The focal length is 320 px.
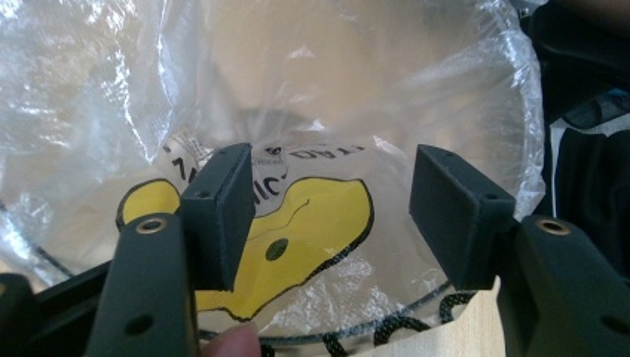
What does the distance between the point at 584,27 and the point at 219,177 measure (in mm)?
491

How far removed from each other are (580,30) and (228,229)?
1.608 ft

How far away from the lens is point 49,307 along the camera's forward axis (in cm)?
6.3

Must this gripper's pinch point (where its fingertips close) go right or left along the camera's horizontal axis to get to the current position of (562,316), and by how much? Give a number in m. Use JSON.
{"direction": "right", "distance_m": 0.035}

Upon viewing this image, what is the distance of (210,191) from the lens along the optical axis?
76 mm

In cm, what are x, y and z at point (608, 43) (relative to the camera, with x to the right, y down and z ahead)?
(34.4, -15.8, 37.6)

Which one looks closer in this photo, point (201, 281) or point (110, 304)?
point (110, 304)

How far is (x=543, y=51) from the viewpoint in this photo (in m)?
0.388

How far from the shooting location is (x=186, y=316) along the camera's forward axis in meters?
0.051

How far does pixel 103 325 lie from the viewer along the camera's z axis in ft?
0.160

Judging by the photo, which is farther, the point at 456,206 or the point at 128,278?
the point at 456,206

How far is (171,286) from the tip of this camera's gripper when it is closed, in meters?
0.064

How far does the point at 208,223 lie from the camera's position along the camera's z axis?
0.075 meters

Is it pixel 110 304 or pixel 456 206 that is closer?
pixel 110 304

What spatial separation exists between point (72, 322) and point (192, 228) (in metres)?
0.028

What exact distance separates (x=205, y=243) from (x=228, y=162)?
0.024 m

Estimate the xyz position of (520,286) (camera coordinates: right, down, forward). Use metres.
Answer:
(0.043, 0.022, 0.067)

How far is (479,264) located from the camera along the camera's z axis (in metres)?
0.077

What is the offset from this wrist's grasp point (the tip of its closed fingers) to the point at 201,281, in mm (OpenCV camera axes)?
(-33, 30, -28)

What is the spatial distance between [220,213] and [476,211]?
0.195ft

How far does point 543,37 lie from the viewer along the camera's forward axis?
38.6 centimetres

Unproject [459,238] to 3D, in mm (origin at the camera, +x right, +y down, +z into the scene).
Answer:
(36, 15, 80)

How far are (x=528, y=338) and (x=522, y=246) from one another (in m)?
0.018

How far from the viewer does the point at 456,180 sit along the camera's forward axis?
3.26 inches
